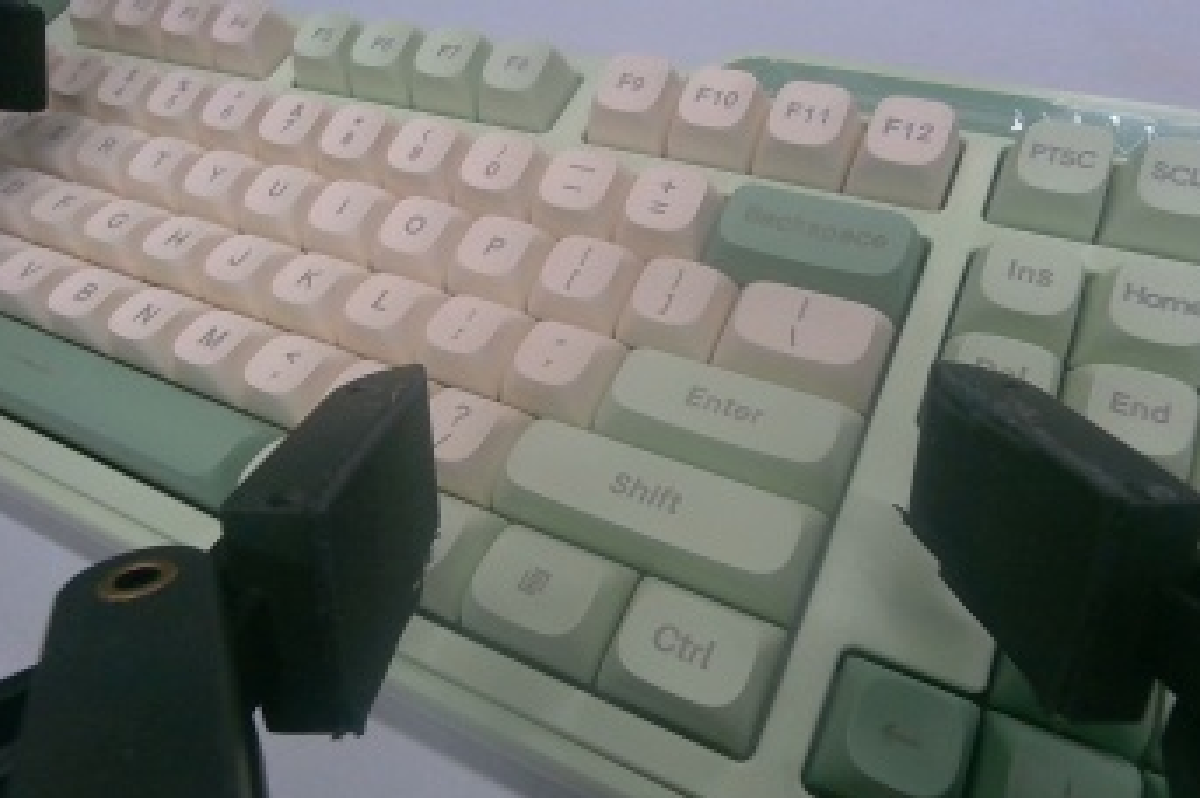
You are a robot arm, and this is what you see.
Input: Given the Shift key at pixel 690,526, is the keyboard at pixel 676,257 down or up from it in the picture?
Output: up
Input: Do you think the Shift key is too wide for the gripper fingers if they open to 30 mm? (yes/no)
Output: no
